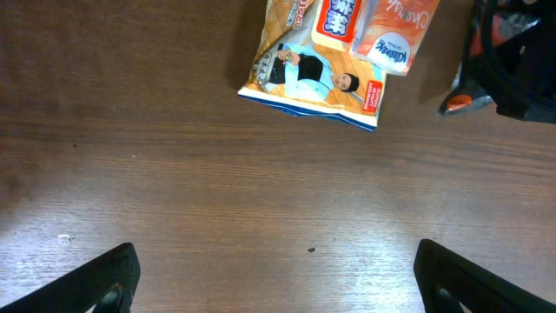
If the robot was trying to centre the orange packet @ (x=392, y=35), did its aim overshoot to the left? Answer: yes
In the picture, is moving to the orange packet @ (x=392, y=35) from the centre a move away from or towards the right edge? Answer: towards
